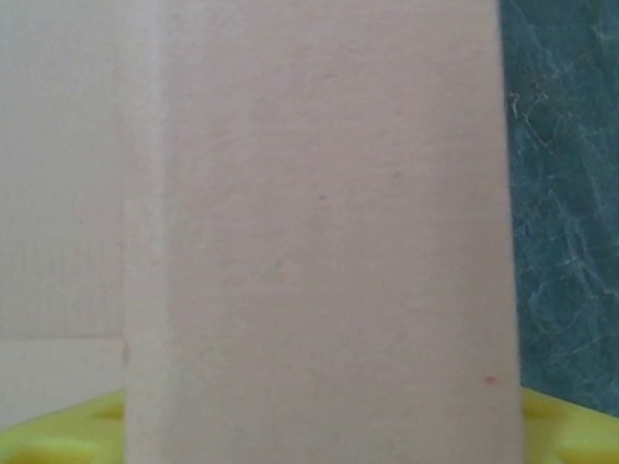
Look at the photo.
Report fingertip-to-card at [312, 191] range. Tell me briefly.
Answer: 4.7 cm.
